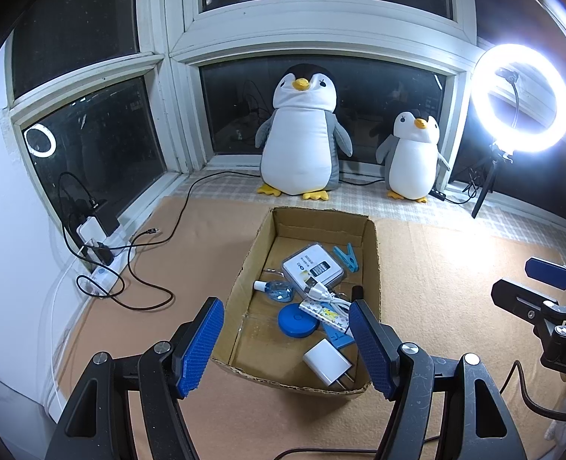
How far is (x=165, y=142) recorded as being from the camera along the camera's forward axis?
565 mm

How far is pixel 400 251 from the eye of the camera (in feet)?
1.228

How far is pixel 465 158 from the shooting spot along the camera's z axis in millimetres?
453

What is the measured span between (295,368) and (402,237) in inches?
12.13

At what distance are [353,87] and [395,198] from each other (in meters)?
0.291

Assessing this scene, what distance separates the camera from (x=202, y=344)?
0.084 metres

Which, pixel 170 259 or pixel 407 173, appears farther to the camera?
pixel 407 173

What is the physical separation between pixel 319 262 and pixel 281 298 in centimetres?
7.4

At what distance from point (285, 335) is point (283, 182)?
1.067 feet

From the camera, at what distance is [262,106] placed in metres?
0.551

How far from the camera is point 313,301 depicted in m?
0.285

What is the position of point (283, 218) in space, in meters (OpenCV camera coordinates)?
(0.000, -0.020, 0.391)

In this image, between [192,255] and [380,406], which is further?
[192,255]

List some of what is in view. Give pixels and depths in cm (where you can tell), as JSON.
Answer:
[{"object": "small blue bottle", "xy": [277, 288], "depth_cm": 31.6}, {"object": "white cable", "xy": [325, 295]}, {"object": "open cardboard box", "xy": [374, 254], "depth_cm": 29.9}, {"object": "blue clothes peg", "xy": [347, 258], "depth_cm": 34.5}, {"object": "white charger plug", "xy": [327, 362], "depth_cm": 21.9}, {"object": "blue round disc", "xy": [297, 320], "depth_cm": 27.2}]

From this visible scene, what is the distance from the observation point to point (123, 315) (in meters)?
0.298

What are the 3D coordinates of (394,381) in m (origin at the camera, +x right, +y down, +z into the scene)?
(0.038, 0.051, 0.059)

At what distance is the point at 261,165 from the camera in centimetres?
51.4

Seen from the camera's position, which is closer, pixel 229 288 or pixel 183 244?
pixel 229 288
